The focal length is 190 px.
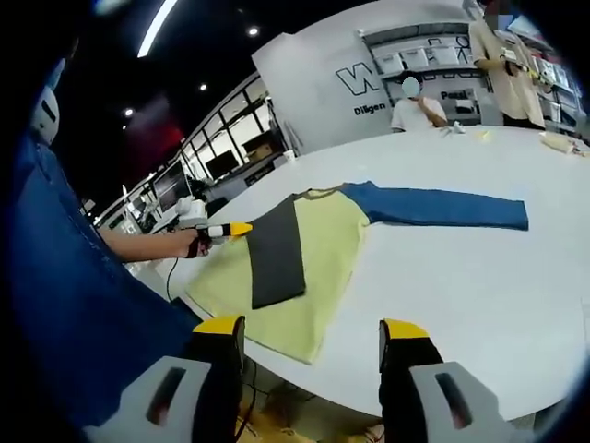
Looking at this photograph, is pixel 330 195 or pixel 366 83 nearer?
pixel 330 195

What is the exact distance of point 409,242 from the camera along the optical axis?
0.26 m

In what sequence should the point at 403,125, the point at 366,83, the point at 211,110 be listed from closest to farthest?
the point at 403,125
the point at 366,83
the point at 211,110

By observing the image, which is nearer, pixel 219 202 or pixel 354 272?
pixel 354 272

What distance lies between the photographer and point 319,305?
0.23 m

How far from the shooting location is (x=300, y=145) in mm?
2945

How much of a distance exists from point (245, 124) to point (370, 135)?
2.85 metres

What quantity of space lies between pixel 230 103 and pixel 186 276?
15.206 ft

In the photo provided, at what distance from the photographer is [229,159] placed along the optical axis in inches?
121.82

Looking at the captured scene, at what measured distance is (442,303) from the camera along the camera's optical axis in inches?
6.28

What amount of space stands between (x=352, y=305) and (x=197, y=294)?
0.33 metres

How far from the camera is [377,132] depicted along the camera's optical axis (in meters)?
2.45

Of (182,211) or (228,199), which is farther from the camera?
(228,199)

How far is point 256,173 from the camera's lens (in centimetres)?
261.6

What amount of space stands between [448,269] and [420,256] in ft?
0.15

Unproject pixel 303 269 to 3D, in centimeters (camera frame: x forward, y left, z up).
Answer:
(30.2, 0.2, -6.5)

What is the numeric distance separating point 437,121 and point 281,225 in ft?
5.43

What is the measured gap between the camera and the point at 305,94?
2434mm

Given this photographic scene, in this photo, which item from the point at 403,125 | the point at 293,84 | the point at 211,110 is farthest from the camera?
the point at 211,110

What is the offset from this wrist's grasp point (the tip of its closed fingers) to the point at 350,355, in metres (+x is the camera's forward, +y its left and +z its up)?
(0.033, -0.034, -0.072)

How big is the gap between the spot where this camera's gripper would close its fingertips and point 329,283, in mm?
131

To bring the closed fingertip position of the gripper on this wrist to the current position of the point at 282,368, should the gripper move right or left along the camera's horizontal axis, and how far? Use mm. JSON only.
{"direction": "left", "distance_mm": 36}

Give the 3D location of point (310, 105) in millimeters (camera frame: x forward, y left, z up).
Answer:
(2530, -73, 1860)

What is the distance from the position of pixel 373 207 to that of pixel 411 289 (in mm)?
207

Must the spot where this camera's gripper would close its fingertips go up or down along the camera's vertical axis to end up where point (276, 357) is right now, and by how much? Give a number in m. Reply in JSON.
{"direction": "down", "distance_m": 0.094}

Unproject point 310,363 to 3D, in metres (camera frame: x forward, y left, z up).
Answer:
(0.169, -0.005, -0.141)

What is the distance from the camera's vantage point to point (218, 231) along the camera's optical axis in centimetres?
39.8
